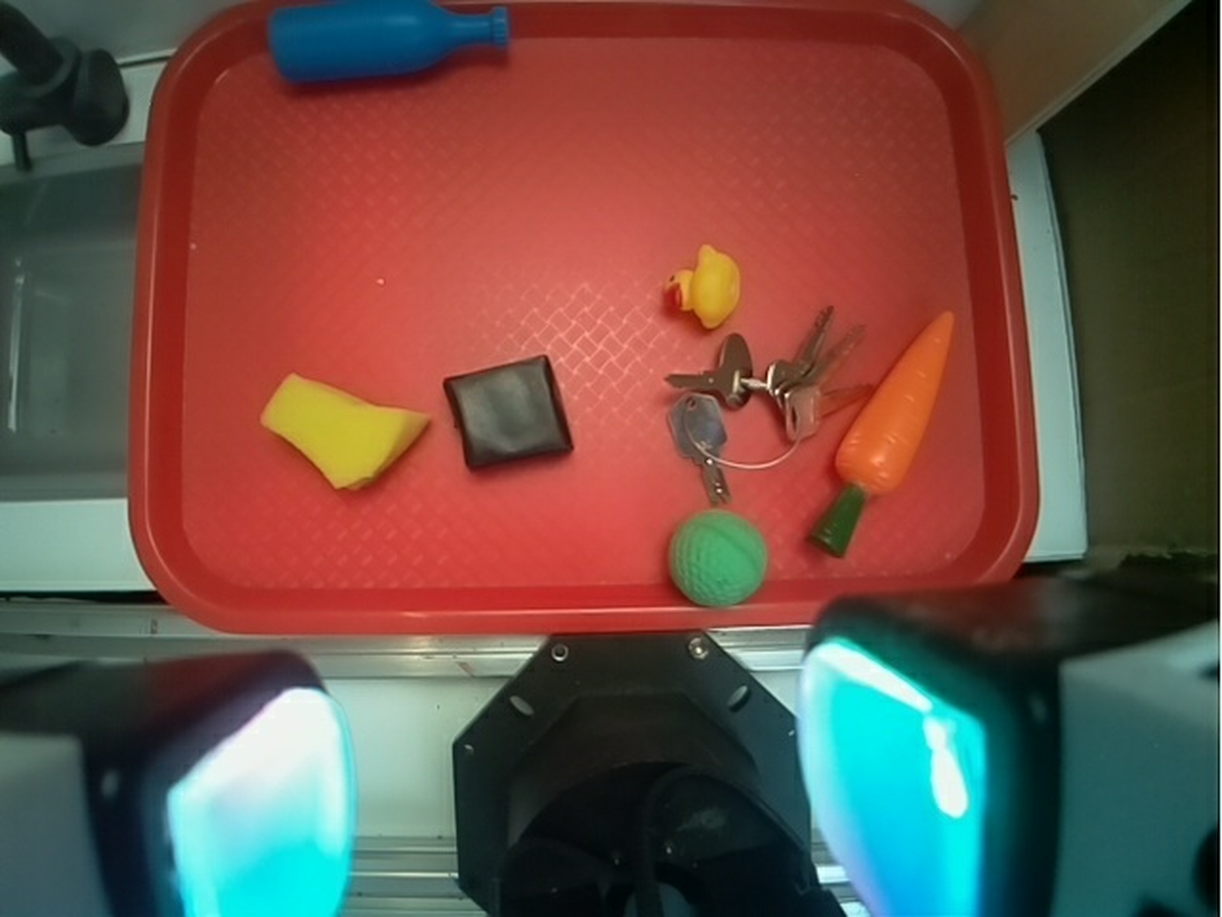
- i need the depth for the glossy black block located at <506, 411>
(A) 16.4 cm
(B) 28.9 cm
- B
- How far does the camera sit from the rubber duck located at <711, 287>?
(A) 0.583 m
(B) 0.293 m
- B
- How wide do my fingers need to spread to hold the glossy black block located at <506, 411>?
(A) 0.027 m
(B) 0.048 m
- B
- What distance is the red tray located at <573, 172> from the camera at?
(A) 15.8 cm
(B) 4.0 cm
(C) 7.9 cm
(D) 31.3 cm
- D
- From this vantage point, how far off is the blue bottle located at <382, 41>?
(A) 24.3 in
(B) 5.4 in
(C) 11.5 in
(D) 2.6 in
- C
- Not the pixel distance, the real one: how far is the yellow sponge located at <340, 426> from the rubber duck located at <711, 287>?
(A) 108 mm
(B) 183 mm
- B
